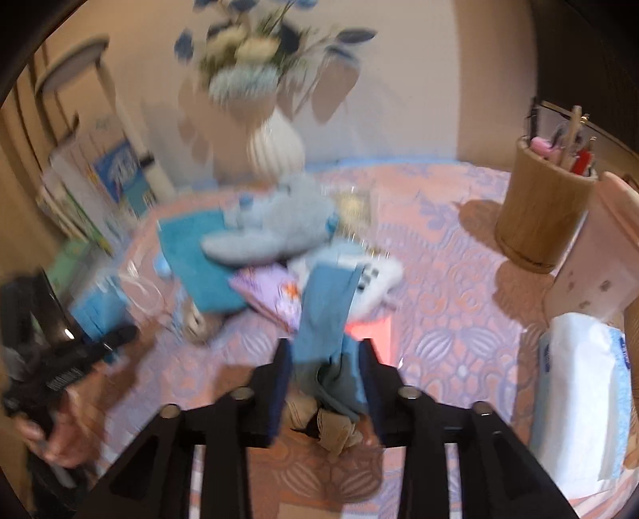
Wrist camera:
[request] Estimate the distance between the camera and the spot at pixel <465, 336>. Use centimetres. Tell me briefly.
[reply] 17.6 cm from the camera.
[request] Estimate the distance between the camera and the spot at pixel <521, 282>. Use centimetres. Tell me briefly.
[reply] 18.7 cm from the camera.
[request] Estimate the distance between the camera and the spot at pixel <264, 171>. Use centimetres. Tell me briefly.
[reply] 33.9 cm from the camera.
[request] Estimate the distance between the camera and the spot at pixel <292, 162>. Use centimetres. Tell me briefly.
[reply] 33.8 cm from the camera.
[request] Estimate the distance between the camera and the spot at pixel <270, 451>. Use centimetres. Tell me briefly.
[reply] 15.2 cm from the camera.
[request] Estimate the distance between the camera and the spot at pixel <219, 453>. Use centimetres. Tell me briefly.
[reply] 5.0 cm from the camera.
